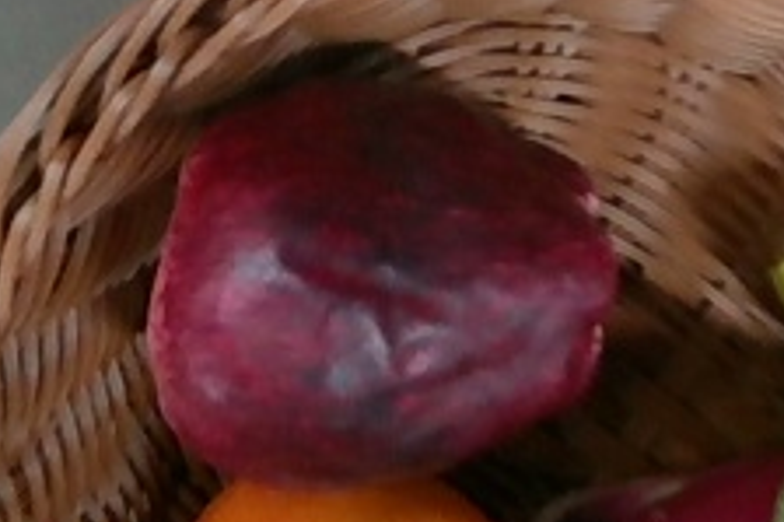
1. Please work out how wide the dark red apple is.
Approximately 7.7 cm
2. Report the depth value at the dark red apple.
Approximately 21.5 cm
